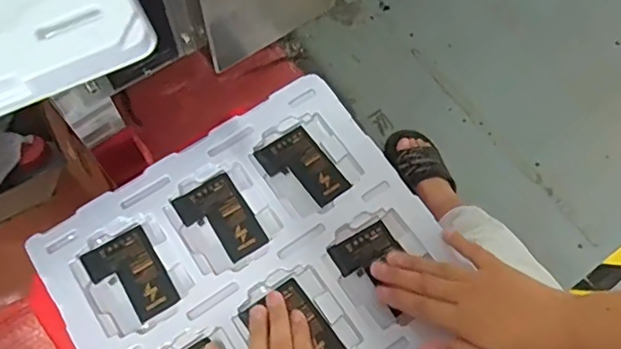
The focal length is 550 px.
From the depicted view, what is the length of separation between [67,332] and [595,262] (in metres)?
0.919

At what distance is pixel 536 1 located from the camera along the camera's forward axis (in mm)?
1265

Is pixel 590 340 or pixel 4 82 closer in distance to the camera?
pixel 4 82

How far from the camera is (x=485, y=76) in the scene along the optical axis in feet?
3.845

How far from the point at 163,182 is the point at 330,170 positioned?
0.517 feet

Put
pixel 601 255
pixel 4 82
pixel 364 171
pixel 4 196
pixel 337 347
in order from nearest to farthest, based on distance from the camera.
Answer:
pixel 4 82 < pixel 337 347 < pixel 364 171 < pixel 4 196 < pixel 601 255

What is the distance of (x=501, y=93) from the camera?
3.798 ft

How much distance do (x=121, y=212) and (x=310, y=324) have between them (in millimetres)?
196

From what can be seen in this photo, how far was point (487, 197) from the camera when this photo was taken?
3.526 ft

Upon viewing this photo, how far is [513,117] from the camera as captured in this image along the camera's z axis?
1133 millimetres

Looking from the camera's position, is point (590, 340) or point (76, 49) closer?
point (76, 49)

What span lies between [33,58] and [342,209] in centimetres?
32.3

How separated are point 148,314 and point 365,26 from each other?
89.0 cm

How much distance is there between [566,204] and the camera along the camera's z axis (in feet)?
3.535

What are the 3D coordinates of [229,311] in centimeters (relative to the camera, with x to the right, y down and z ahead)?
(-6.9, 11.7, 47.4)

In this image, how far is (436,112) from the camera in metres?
1.134

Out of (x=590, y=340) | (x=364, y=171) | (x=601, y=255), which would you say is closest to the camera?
(x=590, y=340)

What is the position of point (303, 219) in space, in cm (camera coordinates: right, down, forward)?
(-0.6, 4.1, 50.6)

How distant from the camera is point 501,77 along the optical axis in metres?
1.171

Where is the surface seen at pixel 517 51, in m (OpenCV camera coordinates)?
(0.446, -0.264, 1.195)

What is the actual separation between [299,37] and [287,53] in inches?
2.38

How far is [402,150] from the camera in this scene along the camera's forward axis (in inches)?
40.34

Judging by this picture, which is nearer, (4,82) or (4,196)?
(4,82)
